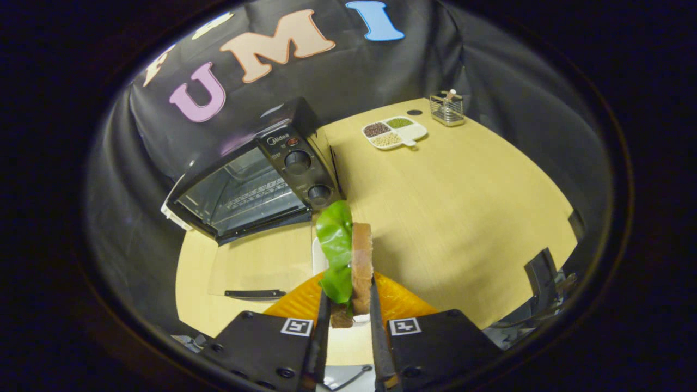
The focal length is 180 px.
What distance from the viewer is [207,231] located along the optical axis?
0.298 meters

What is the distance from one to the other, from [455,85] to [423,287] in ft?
2.890

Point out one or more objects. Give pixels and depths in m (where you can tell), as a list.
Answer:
- small wire holder (447, 109)
- green lettuce leaf (336, 256)
- orange plate (403, 305): 0.085 m
- toaster oven (256, 174): 0.434 m
- white divided dish (395, 132): 0.423 m
- sandwich (360, 266)

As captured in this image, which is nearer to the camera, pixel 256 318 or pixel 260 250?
pixel 256 318

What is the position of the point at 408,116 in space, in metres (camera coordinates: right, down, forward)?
(0.182, -0.326, 0.497)

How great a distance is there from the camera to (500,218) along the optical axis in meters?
0.204

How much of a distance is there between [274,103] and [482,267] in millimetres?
779

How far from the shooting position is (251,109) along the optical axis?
0.508 meters

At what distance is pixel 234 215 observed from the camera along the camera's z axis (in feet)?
1.128

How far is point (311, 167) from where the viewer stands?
0.805ft

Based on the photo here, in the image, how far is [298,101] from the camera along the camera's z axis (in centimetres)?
28.9

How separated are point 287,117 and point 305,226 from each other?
217 mm

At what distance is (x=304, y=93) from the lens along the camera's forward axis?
1.669ft

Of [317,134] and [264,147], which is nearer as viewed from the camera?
[264,147]

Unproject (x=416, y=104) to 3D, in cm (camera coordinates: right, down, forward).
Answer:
(24.2, -43.2, 55.1)

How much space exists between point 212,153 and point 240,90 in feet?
1.224

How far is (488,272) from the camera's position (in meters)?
0.165
